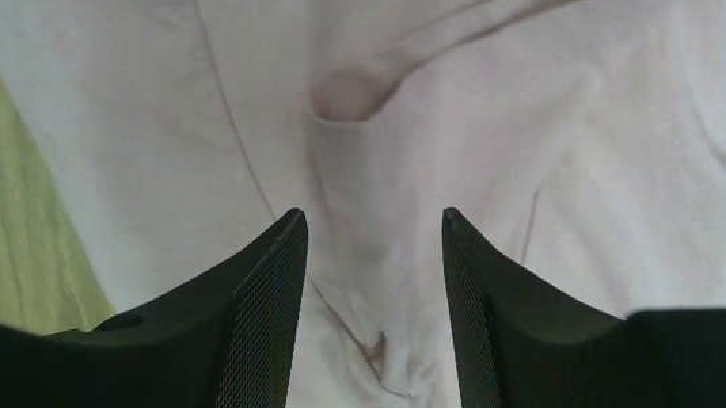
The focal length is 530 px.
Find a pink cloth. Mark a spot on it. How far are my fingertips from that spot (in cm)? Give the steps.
Where the fingertips would meet: pixel (371, 219), depth ≈ 14.9 cm
Pink cloth: pixel (369, 25), depth ≈ 17.3 cm
Forward = object depth − fingertip depth = 17.3 − 14.9 = 2.4 cm
Right of the fingertips ≈ -0.2 cm
Down from the fingertips ≈ -6.0 cm
Distance = √(forward² + right² + down²) = √(2.4² + (-0.2)² + (-6.0)²) = 6.5 cm
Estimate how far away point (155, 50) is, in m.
0.169
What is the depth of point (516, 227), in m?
0.209
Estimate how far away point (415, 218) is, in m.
0.195
